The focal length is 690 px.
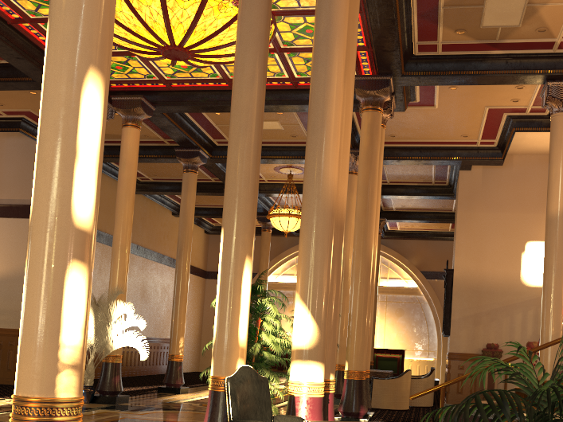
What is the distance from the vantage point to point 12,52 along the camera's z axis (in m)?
12.3

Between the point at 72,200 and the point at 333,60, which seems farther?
the point at 333,60

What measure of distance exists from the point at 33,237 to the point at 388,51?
8342 millimetres

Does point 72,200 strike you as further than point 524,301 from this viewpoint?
No

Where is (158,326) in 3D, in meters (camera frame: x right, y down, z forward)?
(-4.39, 4.19, 24.90)

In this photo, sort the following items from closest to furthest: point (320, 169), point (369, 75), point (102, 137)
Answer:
point (102, 137) < point (320, 169) < point (369, 75)

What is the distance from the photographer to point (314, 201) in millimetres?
6991

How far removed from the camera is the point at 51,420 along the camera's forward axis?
3.53m

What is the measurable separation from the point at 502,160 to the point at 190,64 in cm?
836

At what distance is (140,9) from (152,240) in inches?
589

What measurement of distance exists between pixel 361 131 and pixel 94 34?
27.9 feet

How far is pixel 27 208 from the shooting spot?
17163mm

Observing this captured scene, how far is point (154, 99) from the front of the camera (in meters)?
14.3

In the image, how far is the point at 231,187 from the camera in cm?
722

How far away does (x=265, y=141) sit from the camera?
17151mm

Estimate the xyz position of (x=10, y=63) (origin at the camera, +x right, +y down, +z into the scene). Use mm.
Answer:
(-4710, -2506, 12707)

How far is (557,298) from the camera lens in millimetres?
11086

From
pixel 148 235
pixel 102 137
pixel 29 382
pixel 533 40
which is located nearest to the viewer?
pixel 29 382

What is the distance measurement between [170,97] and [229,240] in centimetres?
778

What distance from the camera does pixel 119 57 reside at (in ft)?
42.2

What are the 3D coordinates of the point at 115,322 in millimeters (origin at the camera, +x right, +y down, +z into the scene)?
(-3061, 2080, 12918)

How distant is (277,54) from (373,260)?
12.9 ft

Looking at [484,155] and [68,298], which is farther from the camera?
[484,155]
